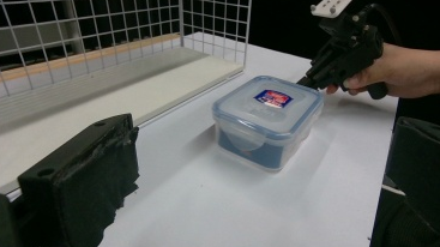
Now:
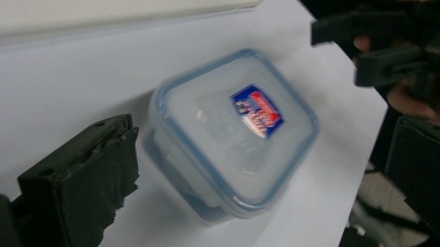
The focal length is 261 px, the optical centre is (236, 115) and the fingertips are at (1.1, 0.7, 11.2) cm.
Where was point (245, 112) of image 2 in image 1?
[265, 100]
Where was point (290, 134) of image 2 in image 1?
[300, 103]
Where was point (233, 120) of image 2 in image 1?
[258, 105]
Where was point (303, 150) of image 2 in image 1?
[313, 106]
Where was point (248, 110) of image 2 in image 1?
[267, 99]
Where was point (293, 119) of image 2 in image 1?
[299, 96]
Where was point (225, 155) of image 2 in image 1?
[260, 118]
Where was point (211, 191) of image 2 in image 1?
[257, 134]
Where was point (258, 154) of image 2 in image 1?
[280, 114]
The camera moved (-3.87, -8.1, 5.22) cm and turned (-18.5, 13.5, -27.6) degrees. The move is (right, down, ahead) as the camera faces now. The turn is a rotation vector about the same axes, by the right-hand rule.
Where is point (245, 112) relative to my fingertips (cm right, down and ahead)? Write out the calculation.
Match in image 1: (265, 100)
Lens distortion: small
With the camera's turn undone = (265, 100) rotated by (18.5, -13.5, 27.6) degrees = (230, 15)
Shift in y = 15 - 112 = -97 px
Pixels from centre = 15 - 115 = -100 px
Depth = (focal length × move down - pixels from centre × move ahead) / shift = (261 × (-8.1) - (-100) × 5.22) / (-97) = (-2114.1 - (-522)) / (-97) = -1592.1 / (-97) = 16.4 cm
Right of the camera = (x - centre x) × depth / focal length = (245 - 236) × 16.4 / 261 = 0.6 cm
Down from the camera = (y - centre y) × depth / focal length = (112 - 115) × 16.4 / 261 = -0.2 cm
Offset = (right, down, depth) - fingertips = (0.6, -0.2, 16.4) - (1.1, 0.7, 11.2) = (-0.5, -0.9, 5.2) cm
Between the fingers? no
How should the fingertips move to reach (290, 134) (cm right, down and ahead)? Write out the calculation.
Match in image 1: (300, 103)
Lens distortion: small
With the camera's turn undone = (300, 103) rotated by (18.5, -13.5, 27.6) degrees = (259, 37)
Shift in y = 37 - 134 = -97 px
Pixels from centre = 37 - 115 = -78 px
Depth = (focal length × move down - pixels from centre × move ahead) / shift = (261 × (-8.1) - (-78) × 5.22) / (-97) = (-2114.1 - (-407.16)) / (-97) = -1706.94 / (-97) = 17.6 cm
Right of the camera = (x - centre x) × depth / focal length = (290 - 236) × 17.6 / 261 = 3.6 cm
Down from the camera = (y - centre y) × depth / focal length = (134 - 115) × 17.6 / 261 = 1.3 cm
Offset = (right, down, depth) - fingertips = (3.6, 1.3, 17.6) - (1.1, 0.7, 11.2) = (2.5, 0.6, 6.4) cm
Between the fingers? no
